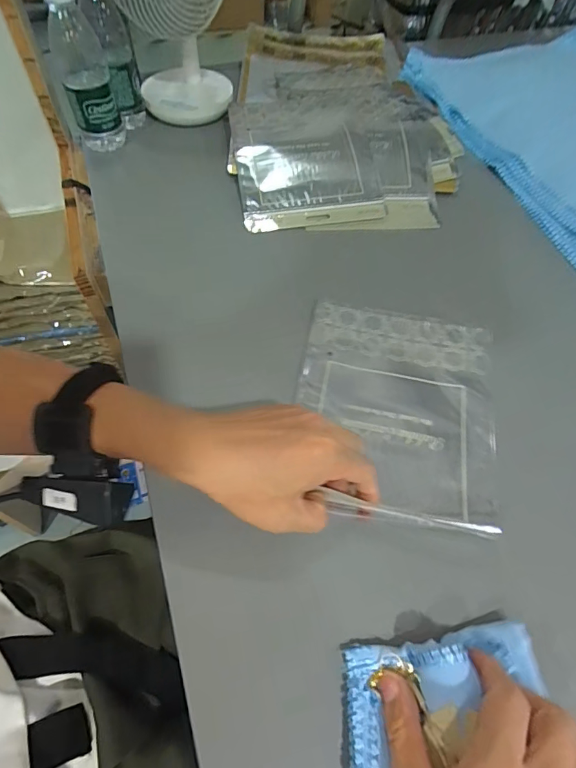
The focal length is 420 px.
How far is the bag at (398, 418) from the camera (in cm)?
38.6
